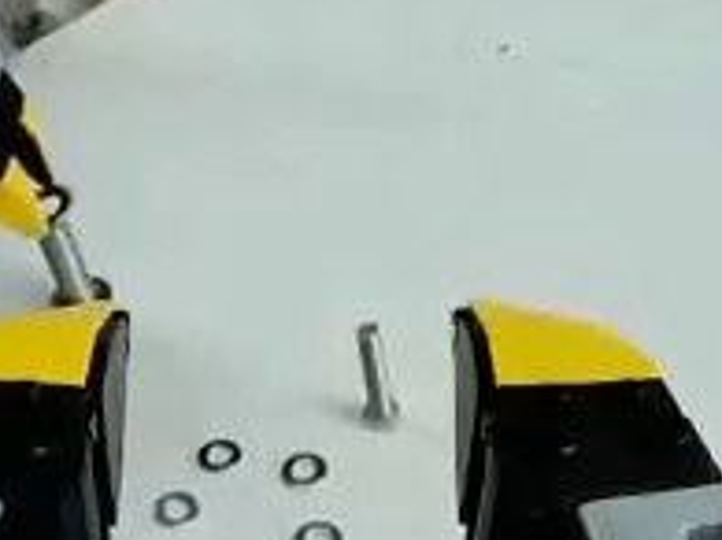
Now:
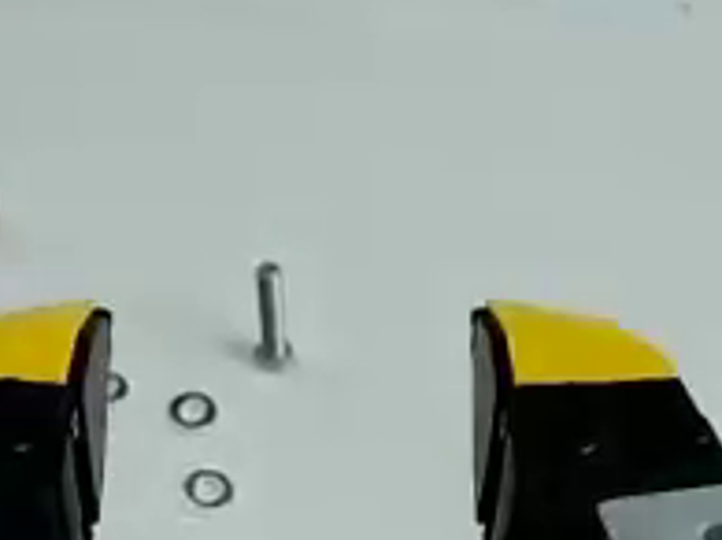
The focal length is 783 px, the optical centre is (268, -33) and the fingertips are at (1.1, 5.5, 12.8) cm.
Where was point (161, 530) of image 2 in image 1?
out of view
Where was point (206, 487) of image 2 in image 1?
[315, 538]
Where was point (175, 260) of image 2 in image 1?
[283, 328]
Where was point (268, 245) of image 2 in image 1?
[365, 307]
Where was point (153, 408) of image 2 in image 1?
[265, 468]
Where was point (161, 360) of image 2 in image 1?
[273, 424]
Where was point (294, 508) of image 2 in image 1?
out of view
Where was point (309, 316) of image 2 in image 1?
[412, 375]
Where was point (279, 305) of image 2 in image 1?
[381, 364]
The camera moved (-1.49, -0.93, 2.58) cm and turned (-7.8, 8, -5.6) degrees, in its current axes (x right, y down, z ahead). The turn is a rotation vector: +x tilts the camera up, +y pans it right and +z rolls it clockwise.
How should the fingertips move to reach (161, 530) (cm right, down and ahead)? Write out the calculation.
Same point in image 1: out of view, so can't triangulate
Depth ≈ 23.5 cm
Right of the camera ≈ -4.0 cm
Down from the camera ≈ 21.1 cm
From the fingertips = (right, down, depth) - fingertips = (-4.0, 21.1, 23.5) - (1.1, 5.5, 12.8) = (-5.1, 15.6, 10.7) cm
Between the fingers? no
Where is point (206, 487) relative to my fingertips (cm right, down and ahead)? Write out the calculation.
Same point in image 1: (315, 538)
Lens distortion: too large to triangulate
Depth ≈ 25.4 cm
Right of the camera ≈ -2.4 cm
Down from the camera ≈ 20.2 cm
From the fingertips = (right, down, depth) - fingertips = (-2.4, 20.2, 25.4) - (1.1, 5.5, 12.8) = (-3.5, 14.7, 12.6) cm
Between the fingers? no
